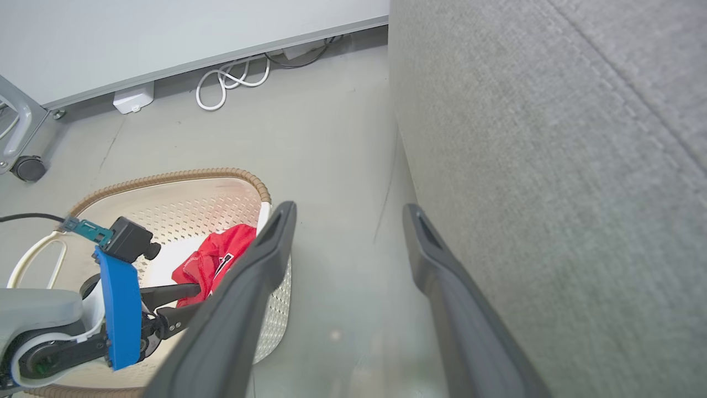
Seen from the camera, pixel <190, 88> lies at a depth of 71.0 cm.
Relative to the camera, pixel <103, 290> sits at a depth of 20.8 cm.
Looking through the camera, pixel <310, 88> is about 63.7 cm away.
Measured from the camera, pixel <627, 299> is 7.7 cm away.
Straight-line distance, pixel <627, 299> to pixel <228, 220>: 43.2 cm.
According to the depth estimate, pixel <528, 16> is 11.9 cm from the camera.
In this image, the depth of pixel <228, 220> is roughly 41.3 cm.
